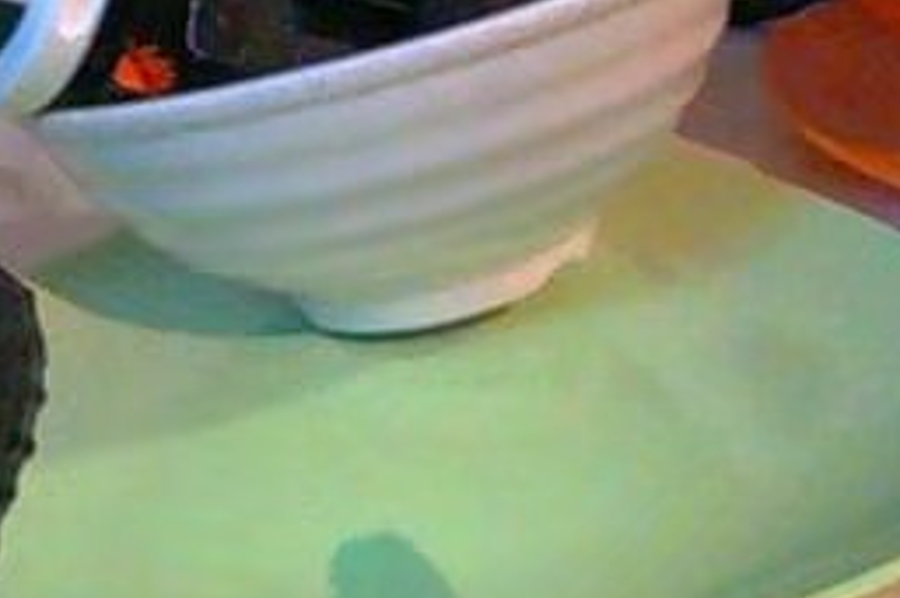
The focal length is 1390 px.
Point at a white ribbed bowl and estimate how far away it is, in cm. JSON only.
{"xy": [407, 183], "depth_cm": 24.2}
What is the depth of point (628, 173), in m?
0.271
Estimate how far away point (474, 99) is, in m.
0.233
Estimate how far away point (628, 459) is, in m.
0.238
